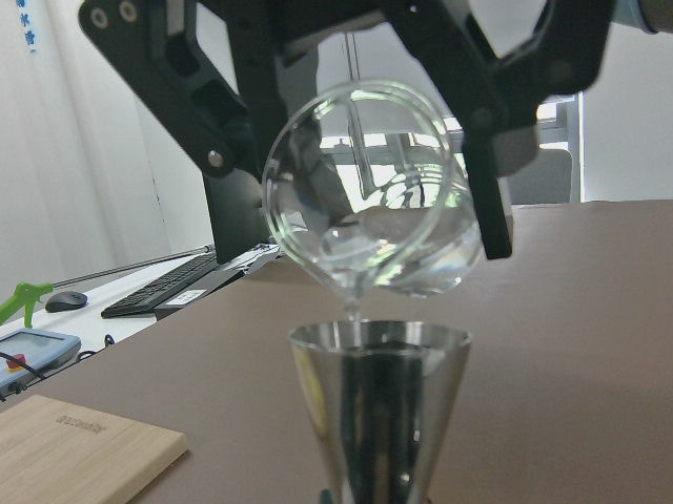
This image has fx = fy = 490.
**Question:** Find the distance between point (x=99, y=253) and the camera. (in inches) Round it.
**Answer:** 100 in.

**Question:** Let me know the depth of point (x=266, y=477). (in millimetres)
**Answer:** 391 mm.

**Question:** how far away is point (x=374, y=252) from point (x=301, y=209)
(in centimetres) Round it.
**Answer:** 2 cm.

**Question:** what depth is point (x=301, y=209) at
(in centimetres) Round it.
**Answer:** 13 cm.

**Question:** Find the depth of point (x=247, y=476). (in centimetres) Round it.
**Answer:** 39 cm.

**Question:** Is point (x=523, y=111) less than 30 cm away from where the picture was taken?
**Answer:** Yes.

